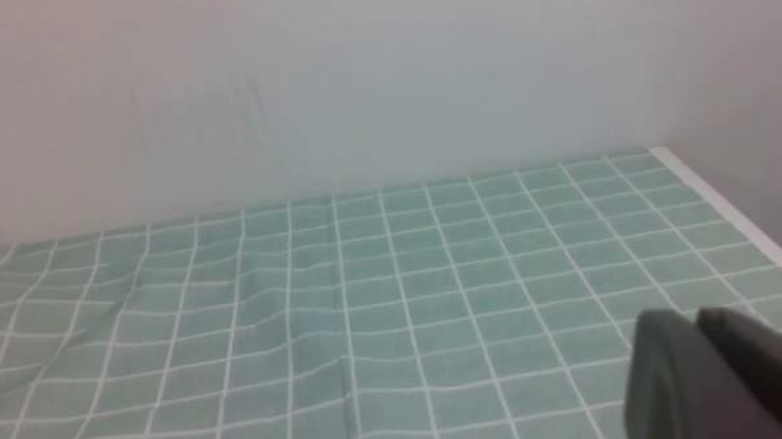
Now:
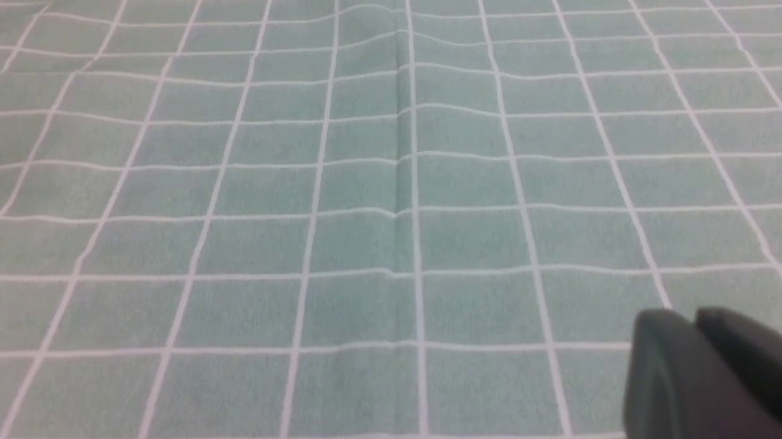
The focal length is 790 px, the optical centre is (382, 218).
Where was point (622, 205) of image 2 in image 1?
out of view
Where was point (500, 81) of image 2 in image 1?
[430, 396]
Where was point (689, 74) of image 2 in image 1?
[581, 368]
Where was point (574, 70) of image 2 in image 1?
[489, 375]
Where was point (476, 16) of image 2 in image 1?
[405, 328]
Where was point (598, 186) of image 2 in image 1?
out of view
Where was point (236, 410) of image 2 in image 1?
out of view
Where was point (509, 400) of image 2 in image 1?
out of view
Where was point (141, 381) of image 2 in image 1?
out of view
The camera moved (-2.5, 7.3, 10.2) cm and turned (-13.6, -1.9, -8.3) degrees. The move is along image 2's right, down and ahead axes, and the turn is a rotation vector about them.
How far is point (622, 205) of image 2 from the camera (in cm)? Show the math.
Match in image 1: out of view, so can't triangulate
Estimated depth ≈ 35.3 cm
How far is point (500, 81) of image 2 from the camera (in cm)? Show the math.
Match in image 1: (430, 396)
Lens distortion: small
With the camera's turn undone = (430, 396) rotated by (13.6, 1.9, 8.3) degrees = (443, 213)
Shift in y = 213 − 81 = 132 px
Pixels from centre = 213 − 218 = -5 px
Depth = (focal length × move down − pixels from centre × move ahead) / shift = (790 × 7.3 − (-5) × 10.2) / 132 = (5767 − (-51)) / 132 = 5818 / 132 = 44.1 cm
